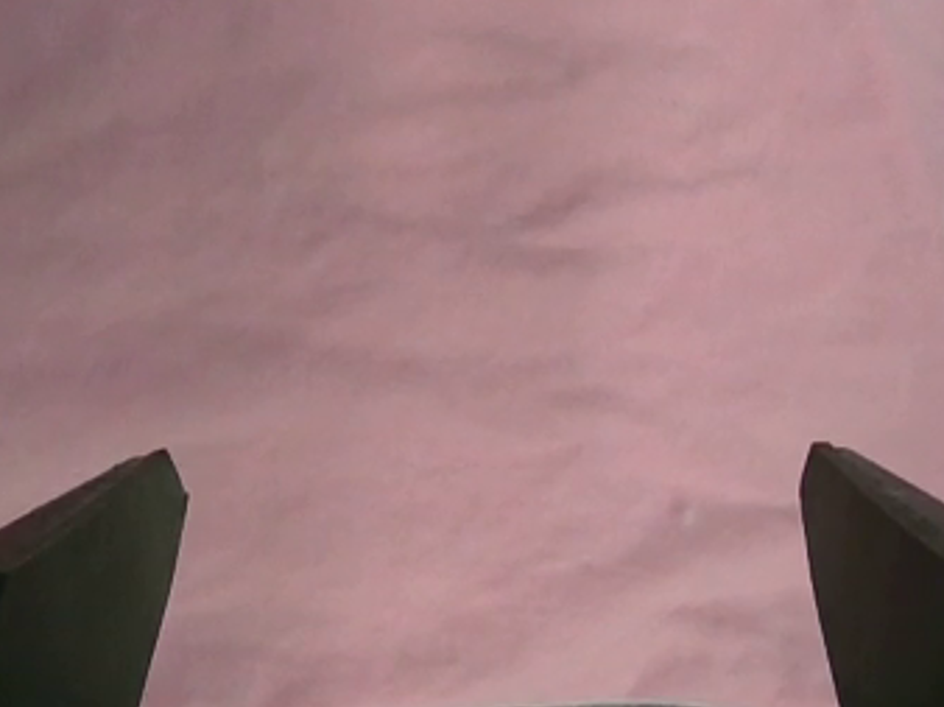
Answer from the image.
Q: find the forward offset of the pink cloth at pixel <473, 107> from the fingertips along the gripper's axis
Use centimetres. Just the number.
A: 9.8
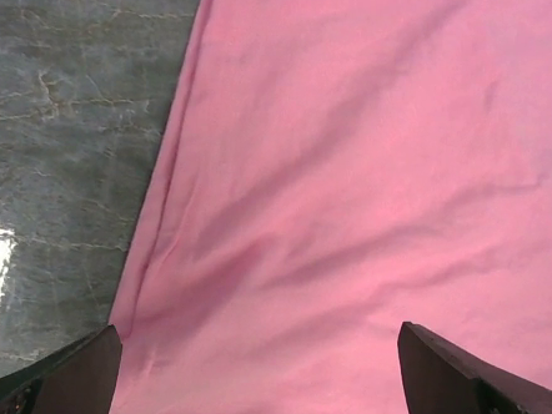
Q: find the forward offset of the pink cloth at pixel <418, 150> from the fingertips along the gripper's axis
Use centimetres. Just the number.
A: 17.1
